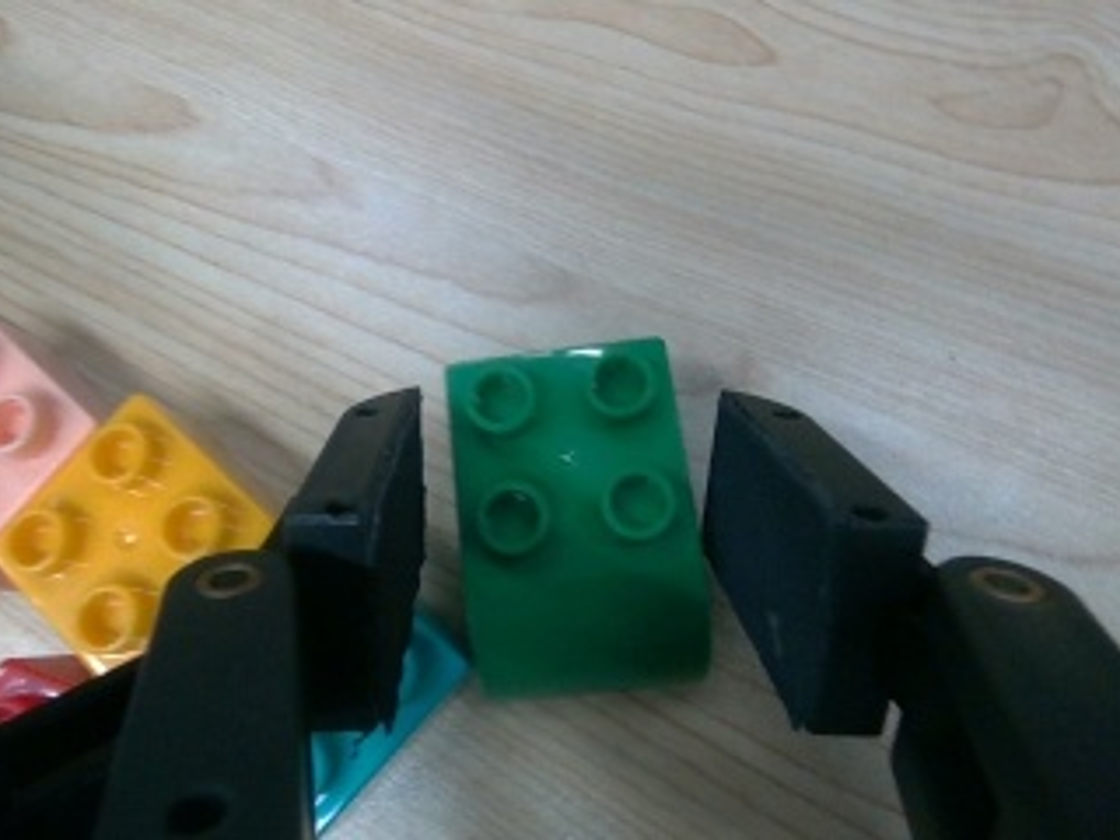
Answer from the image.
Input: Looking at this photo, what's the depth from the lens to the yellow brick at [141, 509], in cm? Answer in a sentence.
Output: The camera is separated from the yellow brick at [141, 509] by 10.9 centimeters.
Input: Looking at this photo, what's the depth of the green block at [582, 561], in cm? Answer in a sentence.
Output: The camera is separated from the green block at [582, 561] by 10.0 centimeters.
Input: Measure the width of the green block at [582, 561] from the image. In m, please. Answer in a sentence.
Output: The green block at [582, 561] is approximately 0.027 meters in width.
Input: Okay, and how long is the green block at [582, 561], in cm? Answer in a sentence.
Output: The actual length of the green block at [582, 561] is close to 4.6 centimeters.
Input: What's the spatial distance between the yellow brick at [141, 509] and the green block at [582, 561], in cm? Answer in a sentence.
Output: The green block at [582, 561] lies at a distance from the yellow brick at [141, 509] of about 6.3 centimeters.
